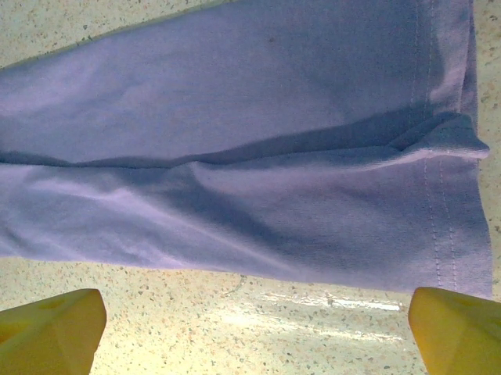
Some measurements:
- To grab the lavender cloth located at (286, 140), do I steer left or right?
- right
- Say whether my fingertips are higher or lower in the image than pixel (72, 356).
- higher
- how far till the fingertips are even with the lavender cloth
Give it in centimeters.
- 11.2 cm
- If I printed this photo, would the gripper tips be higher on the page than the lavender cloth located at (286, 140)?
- no
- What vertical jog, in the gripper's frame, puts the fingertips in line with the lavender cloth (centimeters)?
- 1.7 cm up
